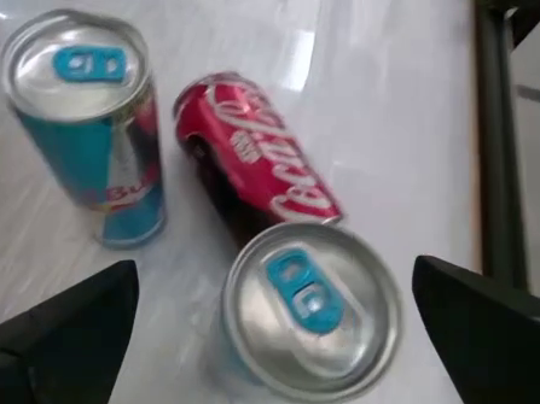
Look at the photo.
Question: If a line-scan sensor read this frame column by column starting from the right edge, which would it capture first, the slim silver-and-blue can at (76, 68) or the red can at (267, 191)?
Answer: the red can

Question: If you cropped rows off the bottom of the photo one at a time, which of the red can at (267, 191) or the silver can at (307, 318) would disappear first?
Answer: the silver can

Question: If you scatter-plot the objects' pixel coordinates on matplotlib's default y-up axes without inverting them, which of the silver can at (307, 318) or the slim silver-and-blue can at (76, 68) is plotted lower?
Answer: the slim silver-and-blue can

Question: If the gripper were directly over the red can at (267, 191) but should be over the slim silver-and-blue can at (76, 68), which way should it shift to correct the error, left or right?
Answer: left

Question: For which would a laser rangefinder at the camera measure a longer light flight time: the red can at (267, 191) or the slim silver-and-blue can at (76, 68)?
Answer: the red can

Question: Tearing strips off a print of this image starting at its bottom, which of the red can at (267, 191) or the slim silver-and-blue can at (76, 68) is torn away first?
Answer: the red can

